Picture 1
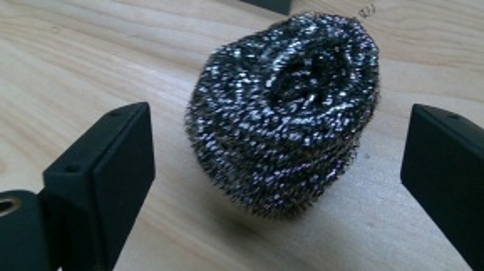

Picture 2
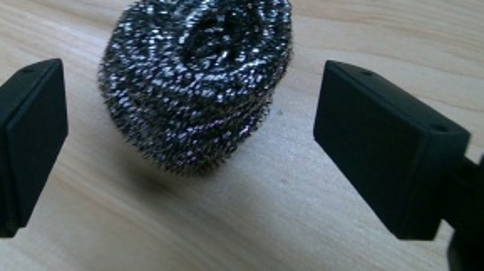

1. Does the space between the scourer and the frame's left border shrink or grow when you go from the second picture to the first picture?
grow
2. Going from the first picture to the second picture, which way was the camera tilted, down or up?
down
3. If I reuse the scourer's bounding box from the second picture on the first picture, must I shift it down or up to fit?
down
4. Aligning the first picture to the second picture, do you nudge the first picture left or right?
left
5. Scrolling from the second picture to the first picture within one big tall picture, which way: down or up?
up
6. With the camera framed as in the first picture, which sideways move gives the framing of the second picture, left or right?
right
